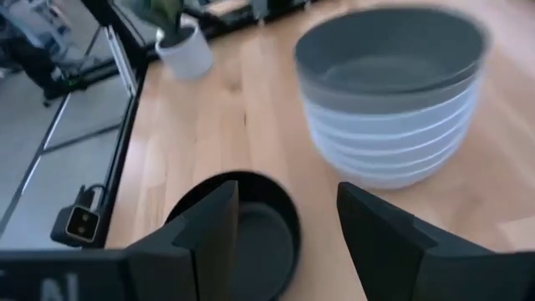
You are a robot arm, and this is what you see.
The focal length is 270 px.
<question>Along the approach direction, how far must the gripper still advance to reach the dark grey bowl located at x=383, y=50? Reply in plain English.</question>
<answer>Approximately 9.0in.</answer>
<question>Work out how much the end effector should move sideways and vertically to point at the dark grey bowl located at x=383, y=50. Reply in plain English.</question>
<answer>Move the gripper 4.7in to the right and 2.1in up.</answer>
